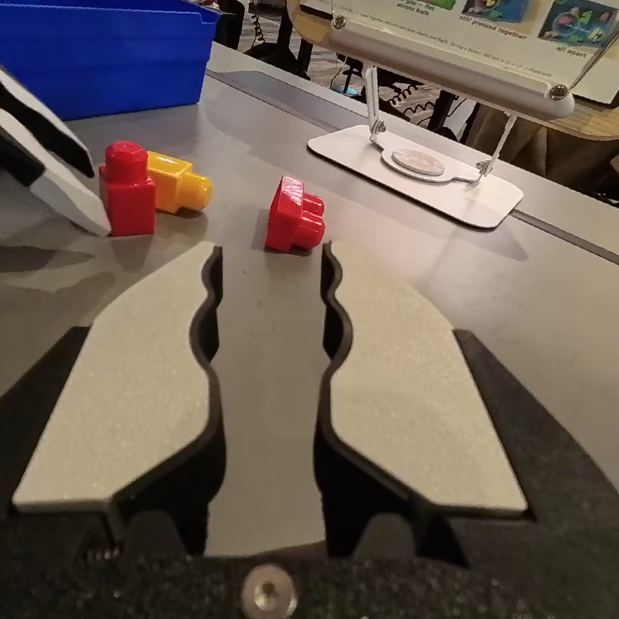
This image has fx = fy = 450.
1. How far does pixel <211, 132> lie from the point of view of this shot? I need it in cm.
Roughly 48.2 centimetres.
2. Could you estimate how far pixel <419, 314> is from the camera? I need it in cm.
I'd say 10.0 centimetres.
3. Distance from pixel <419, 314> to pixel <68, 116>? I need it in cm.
About 45.3 centimetres, straight-line.
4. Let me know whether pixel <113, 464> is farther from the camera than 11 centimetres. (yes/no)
No.
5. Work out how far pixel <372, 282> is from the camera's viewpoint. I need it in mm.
I'd say 109 millimetres.
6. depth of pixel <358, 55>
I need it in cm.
40.9 centimetres.
